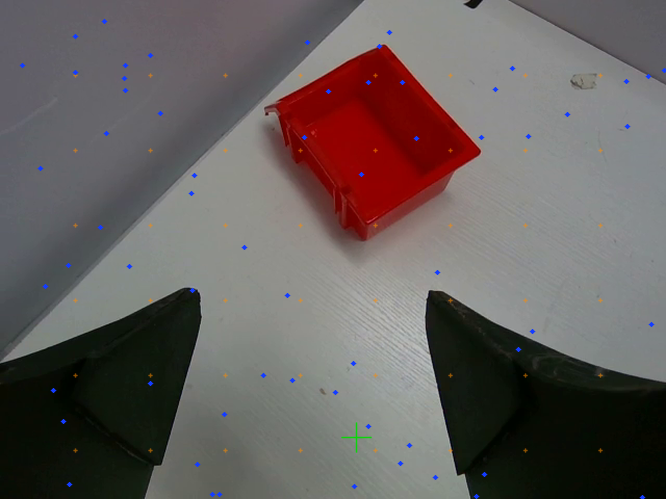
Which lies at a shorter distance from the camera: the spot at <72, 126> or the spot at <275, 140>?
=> The spot at <72, 126>.
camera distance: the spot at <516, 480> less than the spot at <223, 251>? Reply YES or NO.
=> YES.
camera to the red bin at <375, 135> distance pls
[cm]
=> Around 43.6 centimetres.
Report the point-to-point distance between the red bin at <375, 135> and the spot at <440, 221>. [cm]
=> Around 11.6 centimetres.
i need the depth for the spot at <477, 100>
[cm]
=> Around 44.9 centimetres.
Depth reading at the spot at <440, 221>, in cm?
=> Around 40.7 centimetres.
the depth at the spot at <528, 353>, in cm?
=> Around 8.5 centimetres.
